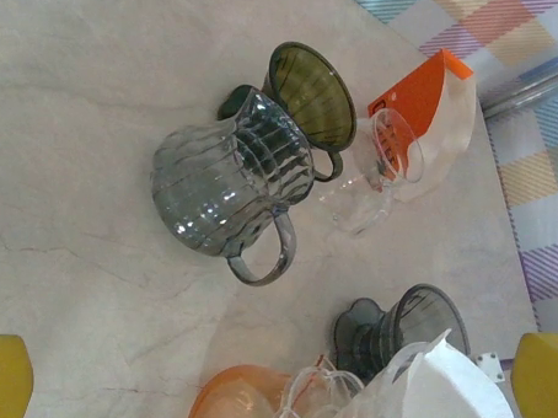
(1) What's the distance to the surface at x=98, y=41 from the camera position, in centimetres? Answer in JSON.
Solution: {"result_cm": 37.7}
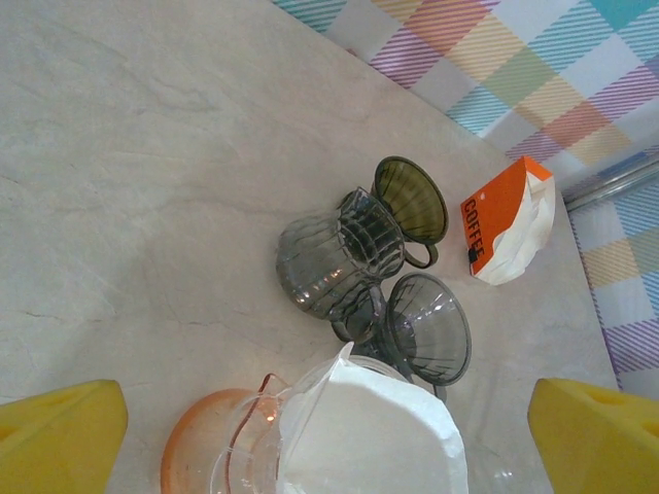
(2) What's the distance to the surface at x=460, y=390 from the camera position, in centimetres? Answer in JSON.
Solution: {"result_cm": 48.1}
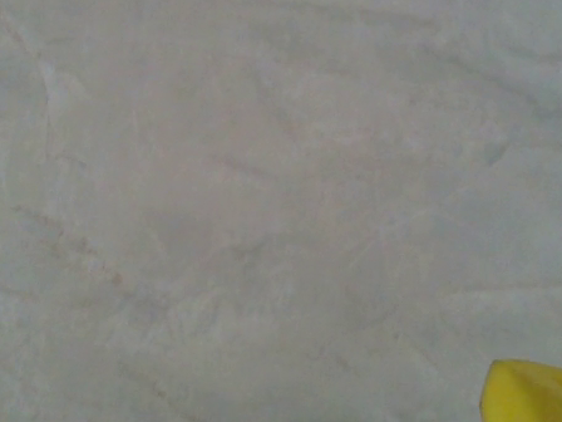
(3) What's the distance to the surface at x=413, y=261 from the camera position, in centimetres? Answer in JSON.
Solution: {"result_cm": 16.0}
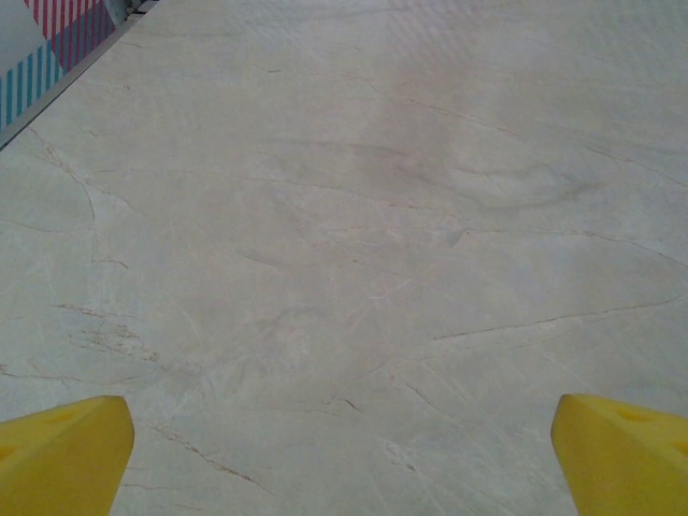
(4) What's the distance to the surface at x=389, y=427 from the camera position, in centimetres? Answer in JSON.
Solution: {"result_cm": 14.2}
